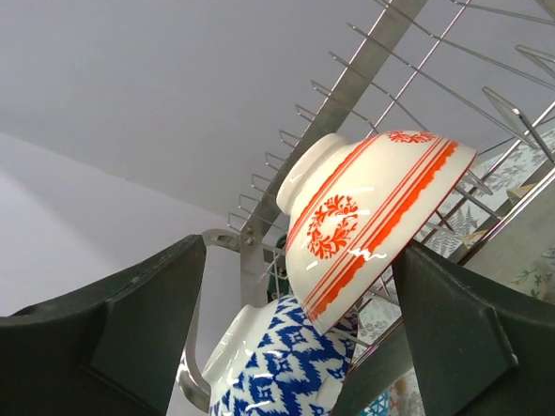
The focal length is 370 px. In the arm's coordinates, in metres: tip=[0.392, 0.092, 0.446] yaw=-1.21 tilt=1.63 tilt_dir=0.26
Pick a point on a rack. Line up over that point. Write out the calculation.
Rack: pixel (520, 230)
Going straight down, the gripper lands at: (301, 243)
Gap right in the image ≈ 0.055 m
Gap up in the image ≈ -0.004 m
Image right, in the arm's axes = (cos(yaw), sin(yaw)) = (cos(-1.21), sin(-1.21)) = (0.353, -0.936)
Image up, in the arm's axes = (-sin(yaw), cos(yaw)) = (0.936, 0.353)
Move = gap right × image right + gap up × image up = 0.055 × (0.353, -0.936) + (-0.004) × (0.936, 0.353) = (0.016, -0.053) m
Target = tip + move = (0.392, 0.092) + (0.016, -0.053) = (0.408, 0.039) m
Length of the move = √(0.016² + (-0.053)²) = 0.055 m
Lined up before moving (within 0.02 m)? 0.055 ≥ 0.02, so no
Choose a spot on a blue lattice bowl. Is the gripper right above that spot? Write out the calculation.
Blue lattice bowl: pixel (272, 366)
Going straight down, the gripper lands at: (301, 243)
Gap right in the image ≈ -0.064 m
Gap up in the image ≈ -0.023 m
Image right, in the arm's axes = (cos(yaw), sin(yaw)) = (cos(-1.21), sin(-1.21)) = (0.353, -0.936)
Image up, in the arm's axes = (-sin(yaw), cos(yaw)) = (0.936, 0.353)
Move = gap right × image right + gap up × image up = -0.064 × (0.353, -0.936) + (-0.023) × (0.936, 0.353) = (-0.044, 0.052) m
Target = tip + move = (0.392, 0.092) + (-0.044, 0.052) = (0.348, 0.144) m
Length of the move = √((-0.044)² + 0.052²) = 0.068 m
Lined up (within 0.02 m)? 0.068 ≥ 0.02, so no
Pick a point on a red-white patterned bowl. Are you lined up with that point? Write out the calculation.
Red-white patterned bowl: pixel (358, 200)
Going straight down, the gripper lands at: (301, 243)
Gap right in the image ≈ 0.029 m
Gap up in the image ≈ 0.004 m
Image right, in the arm's axes = (cos(yaw), sin(yaw)) = (cos(-1.21), sin(-1.21)) = (0.353, -0.936)
Image up, in the arm's axes = (-sin(yaw), cos(yaw)) = (0.936, 0.353)
Move = gap right × image right + gap up × image up = 0.029 × (0.353, -0.936) + 0.004 × (0.936, 0.353) = (0.014, -0.026) m
Target = tip + move = (0.392, 0.092) + (0.014, -0.026) = (0.406, 0.066) m
Length of the move = √(0.014² + (-0.026)²) = 0.030 m
Lined up (within 0.02 m)? 0.030 ≥ 0.02, so no
